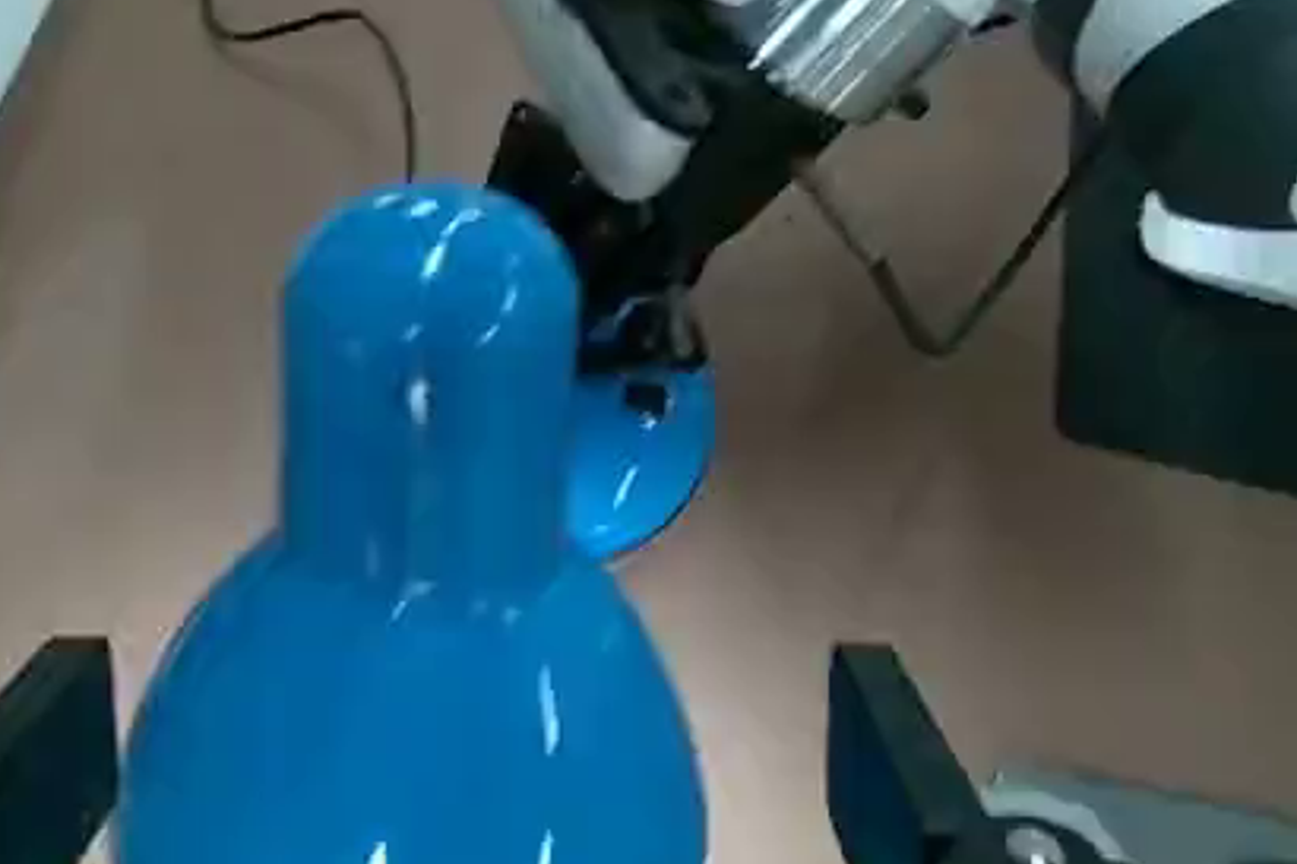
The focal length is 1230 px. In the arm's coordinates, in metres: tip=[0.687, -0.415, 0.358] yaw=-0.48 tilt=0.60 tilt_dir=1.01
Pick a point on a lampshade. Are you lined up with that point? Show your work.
Lampshade: at (412, 659)
Where the gripper would land if lowered straight down: (479, 662)
Gap right in the image ≈ -0.008 m
Gap up in the image ≈ -0.002 m
Image right, in the arm's axes = (cos(yaw), sin(yaw)) = (cos(-0.48), sin(-0.48)) = (0.887, -0.462)
Image up, in the arm's axes = (-sin(yaw), cos(yaw)) = (0.462, 0.887)
Move = gap right × image right + gap up × image up = -0.008 × (0.887, -0.462) + (-0.002) × (0.462, 0.887) = (-0.008, 0.002) m
Target = tip + move = (0.687, -0.415) + (-0.008, 0.002) = (0.679, -0.413) m
Distance to move = √((-0.008)² + 0.002²) = 0.008 m
Lined up (within 0.02 m)? 0.008 < 0.02, so yes
